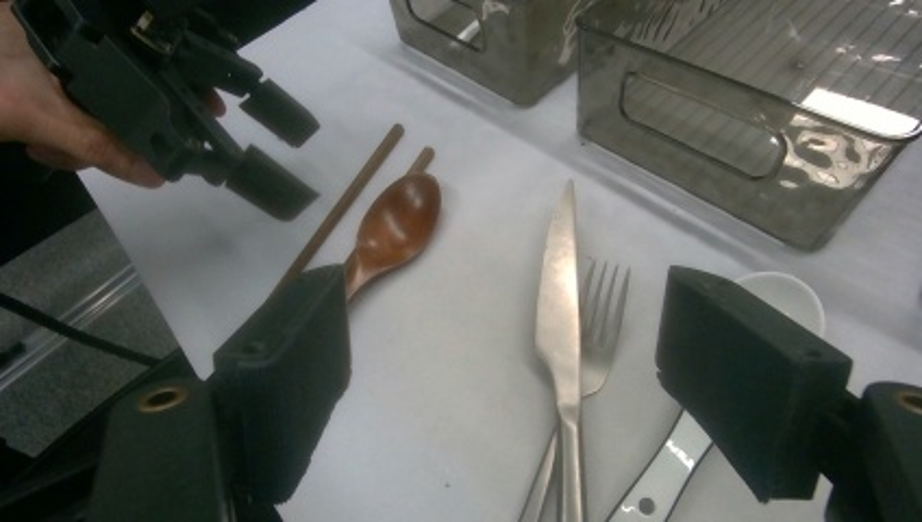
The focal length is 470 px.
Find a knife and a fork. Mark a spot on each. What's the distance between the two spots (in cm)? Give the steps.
Knife: at (557, 290), depth ≈ 22.9 cm
Fork: at (601, 320), depth ≈ 23.3 cm
Offset across the image ≈ 2.7 cm
Depth offset = 23.3 - 22.9 = 0.4 cm
Total distance = sqrt(offset across the image^2 + depth offset^2) = sqrt(2.7^2 + 0.4^2) = 2.7 cm
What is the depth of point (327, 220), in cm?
30.1
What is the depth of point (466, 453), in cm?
21.3
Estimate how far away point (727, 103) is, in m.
0.205
